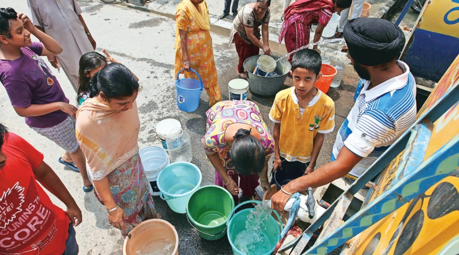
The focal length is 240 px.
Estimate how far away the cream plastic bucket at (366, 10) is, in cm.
639.8
